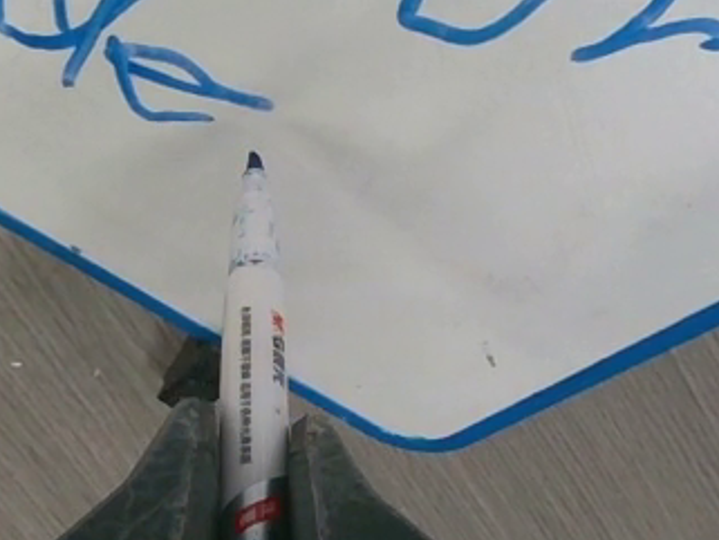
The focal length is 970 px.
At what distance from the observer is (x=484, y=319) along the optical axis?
0.23m

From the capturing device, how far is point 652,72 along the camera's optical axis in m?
0.17

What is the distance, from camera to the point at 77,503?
28.8cm

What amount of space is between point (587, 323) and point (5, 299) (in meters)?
0.16

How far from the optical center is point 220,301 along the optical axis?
25.5cm

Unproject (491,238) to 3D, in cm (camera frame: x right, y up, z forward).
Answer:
(2.8, 0.7, 21.3)

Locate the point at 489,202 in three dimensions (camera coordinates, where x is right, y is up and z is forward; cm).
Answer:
(2.6, 1.4, 20.5)

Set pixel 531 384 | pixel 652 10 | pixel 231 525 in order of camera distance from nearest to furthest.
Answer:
1. pixel 231 525
2. pixel 652 10
3. pixel 531 384

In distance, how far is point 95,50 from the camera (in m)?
0.20

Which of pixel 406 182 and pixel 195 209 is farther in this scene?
pixel 195 209

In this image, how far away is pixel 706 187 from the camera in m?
0.19

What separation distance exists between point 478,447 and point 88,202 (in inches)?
6.24

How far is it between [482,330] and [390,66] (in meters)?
0.08

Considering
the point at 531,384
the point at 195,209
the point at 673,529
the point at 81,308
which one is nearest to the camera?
the point at 195,209

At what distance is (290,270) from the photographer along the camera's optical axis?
0.24 meters

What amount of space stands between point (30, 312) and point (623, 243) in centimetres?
16.9

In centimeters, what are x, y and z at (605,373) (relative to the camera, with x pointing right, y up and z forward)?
(5.9, -2.5, 23.9)

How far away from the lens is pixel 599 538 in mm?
345

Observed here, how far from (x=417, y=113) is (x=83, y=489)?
0.548ft

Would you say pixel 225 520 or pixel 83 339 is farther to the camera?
pixel 83 339

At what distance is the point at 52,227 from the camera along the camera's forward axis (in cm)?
24.8

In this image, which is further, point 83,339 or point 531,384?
point 83,339
